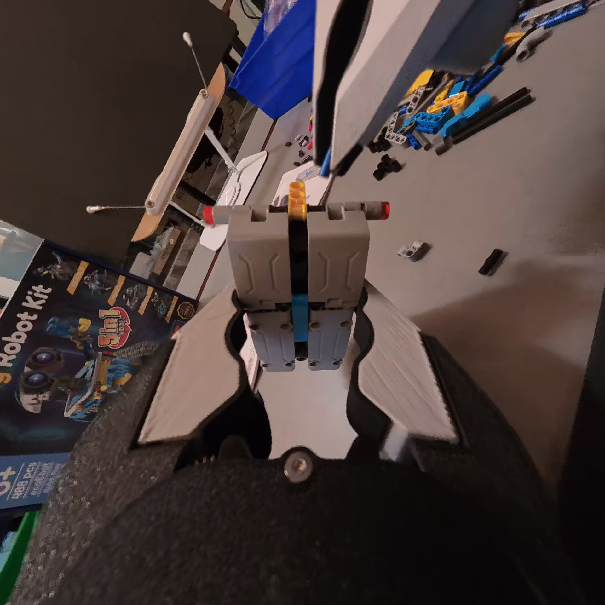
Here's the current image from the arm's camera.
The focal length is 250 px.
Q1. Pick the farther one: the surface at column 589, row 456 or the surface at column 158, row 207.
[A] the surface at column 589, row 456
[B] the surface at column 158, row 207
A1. B

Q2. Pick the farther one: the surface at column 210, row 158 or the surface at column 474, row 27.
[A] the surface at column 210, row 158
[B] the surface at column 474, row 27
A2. A

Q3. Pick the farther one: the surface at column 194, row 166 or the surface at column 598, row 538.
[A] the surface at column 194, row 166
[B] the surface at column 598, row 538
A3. A

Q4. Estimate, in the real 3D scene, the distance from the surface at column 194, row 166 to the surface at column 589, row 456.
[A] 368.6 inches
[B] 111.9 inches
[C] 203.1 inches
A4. B

